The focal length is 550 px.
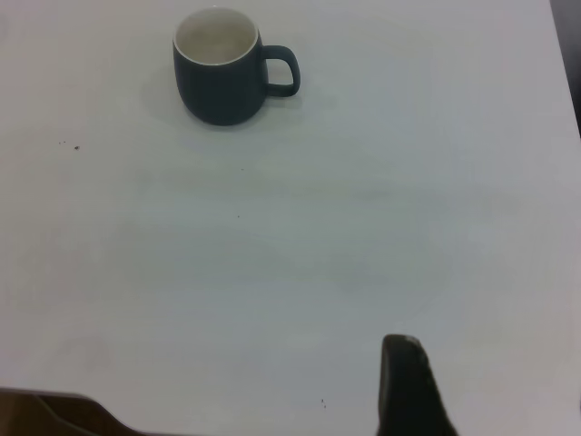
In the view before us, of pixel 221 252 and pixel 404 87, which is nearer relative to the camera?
pixel 221 252

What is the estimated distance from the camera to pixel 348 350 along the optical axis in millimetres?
468

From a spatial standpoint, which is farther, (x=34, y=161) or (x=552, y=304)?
(x=34, y=161)

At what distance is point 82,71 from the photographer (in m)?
0.622

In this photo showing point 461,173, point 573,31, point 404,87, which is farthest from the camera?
point 573,31

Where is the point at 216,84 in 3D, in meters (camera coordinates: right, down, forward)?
(-0.066, -0.133, 0.532)

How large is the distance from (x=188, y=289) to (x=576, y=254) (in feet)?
1.166

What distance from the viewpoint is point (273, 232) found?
52.3 centimetres

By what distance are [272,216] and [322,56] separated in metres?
0.216

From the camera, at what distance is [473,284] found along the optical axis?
19.55 inches

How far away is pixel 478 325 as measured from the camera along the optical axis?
478 mm

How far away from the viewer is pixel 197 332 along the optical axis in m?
0.476

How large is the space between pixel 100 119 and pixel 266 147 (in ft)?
0.590

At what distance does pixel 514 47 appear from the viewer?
63.7 centimetres

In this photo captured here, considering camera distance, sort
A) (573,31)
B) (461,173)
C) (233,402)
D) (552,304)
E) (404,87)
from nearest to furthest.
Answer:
(233,402) < (552,304) < (461,173) < (404,87) < (573,31)

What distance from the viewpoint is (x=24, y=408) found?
44.6cm

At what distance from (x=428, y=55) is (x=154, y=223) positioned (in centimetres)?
35.9

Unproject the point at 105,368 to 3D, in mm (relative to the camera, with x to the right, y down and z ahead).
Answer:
(-149, 121, 462)

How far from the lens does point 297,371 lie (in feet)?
1.509

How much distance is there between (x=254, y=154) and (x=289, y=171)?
0.134 feet

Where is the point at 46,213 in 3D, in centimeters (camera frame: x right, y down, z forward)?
(-22.9, -0.8, 53.3)

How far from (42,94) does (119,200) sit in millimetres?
169

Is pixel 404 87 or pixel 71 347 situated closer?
pixel 71 347
